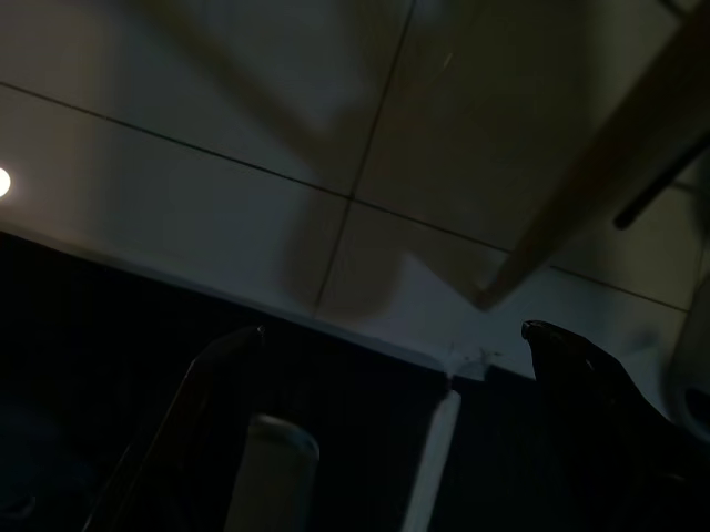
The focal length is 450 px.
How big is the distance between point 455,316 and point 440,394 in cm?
11.3

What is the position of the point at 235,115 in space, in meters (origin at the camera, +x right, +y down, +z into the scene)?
(-0.184, -0.223, 0.689)

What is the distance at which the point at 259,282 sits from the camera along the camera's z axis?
0.646 m

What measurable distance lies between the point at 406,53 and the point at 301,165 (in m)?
0.264

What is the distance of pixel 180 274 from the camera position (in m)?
0.638

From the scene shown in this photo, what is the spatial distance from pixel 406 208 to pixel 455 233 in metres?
0.082

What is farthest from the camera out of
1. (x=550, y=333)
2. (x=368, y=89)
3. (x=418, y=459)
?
(x=368, y=89)

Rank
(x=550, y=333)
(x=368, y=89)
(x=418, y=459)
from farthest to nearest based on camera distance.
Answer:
1. (x=368, y=89)
2. (x=418, y=459)
3. (x=550, y=333)

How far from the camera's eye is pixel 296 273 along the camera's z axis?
65.2cm

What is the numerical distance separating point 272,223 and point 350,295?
156 millimetres

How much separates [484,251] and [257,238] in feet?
1.109

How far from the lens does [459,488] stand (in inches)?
24.37

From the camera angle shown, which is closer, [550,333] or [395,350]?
[550,333]

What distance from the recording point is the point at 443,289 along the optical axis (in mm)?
663

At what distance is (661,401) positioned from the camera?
0.667 meters

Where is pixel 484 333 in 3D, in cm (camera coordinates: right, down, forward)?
(18.8, 10.6, 65.8)

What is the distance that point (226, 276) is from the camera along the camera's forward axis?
2.110 ft

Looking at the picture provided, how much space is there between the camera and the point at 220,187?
66.7 cm

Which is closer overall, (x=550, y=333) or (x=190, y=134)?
(x=550, y=333)

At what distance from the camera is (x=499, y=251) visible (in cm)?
68.0

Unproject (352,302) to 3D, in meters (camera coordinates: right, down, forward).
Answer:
(-0.005, 0.060, 0.651)

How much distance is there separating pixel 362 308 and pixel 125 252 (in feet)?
1.136

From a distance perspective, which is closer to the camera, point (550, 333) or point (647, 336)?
point (550, 333)
